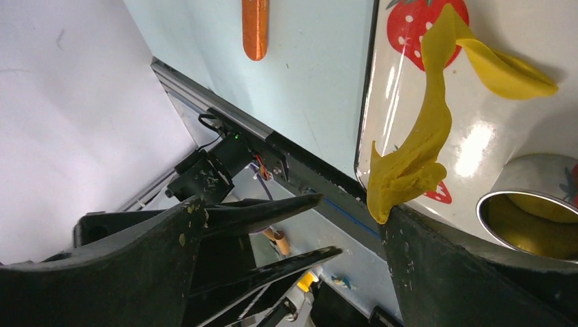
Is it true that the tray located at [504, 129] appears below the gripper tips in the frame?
No
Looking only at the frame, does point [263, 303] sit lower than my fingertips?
Yes
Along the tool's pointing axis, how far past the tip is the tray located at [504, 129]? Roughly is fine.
5 centimetres
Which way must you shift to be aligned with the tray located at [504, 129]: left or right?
Right
